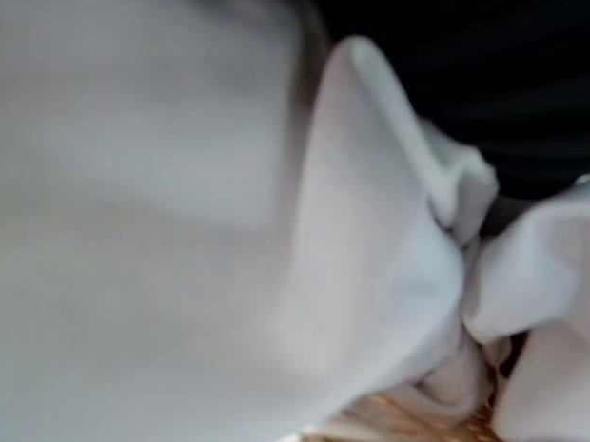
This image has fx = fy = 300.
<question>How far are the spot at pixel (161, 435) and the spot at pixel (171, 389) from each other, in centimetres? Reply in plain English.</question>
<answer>Around 1.1 centimeters, point to point.</answer>
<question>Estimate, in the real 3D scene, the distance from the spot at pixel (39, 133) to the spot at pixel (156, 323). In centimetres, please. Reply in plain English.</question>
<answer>Approximately 5.9 centimeters.</answer>
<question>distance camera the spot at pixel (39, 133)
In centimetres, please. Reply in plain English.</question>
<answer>Roughly 8.2 centimeters from the viewpoint.</answer>
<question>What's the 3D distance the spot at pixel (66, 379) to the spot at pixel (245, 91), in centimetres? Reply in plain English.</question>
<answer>My estimate is 9.0 centimeters.</answer>
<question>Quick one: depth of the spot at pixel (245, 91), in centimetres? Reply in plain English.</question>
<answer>It's roughly 9.0 centimeters from the lens.</answer>
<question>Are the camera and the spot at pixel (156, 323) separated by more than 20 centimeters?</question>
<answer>No.</answer>
